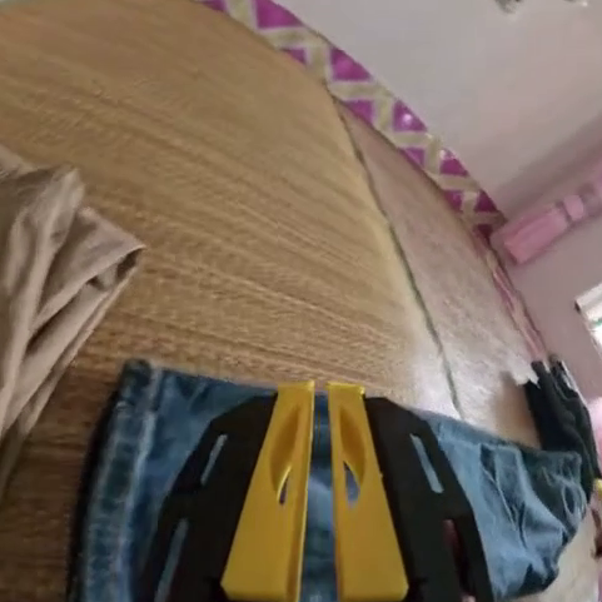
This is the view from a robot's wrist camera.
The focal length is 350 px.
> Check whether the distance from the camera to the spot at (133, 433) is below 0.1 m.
No.
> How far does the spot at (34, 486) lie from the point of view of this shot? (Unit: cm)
Roughly 17.2 cm.
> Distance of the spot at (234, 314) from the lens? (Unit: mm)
It's roughly 384 mm from the lens.
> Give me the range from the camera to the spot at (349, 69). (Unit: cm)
Around 180.2 cm.
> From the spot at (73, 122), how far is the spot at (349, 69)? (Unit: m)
Straight line: 1.847 m.
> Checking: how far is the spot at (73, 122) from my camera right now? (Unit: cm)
Depth: 40.2 cm.
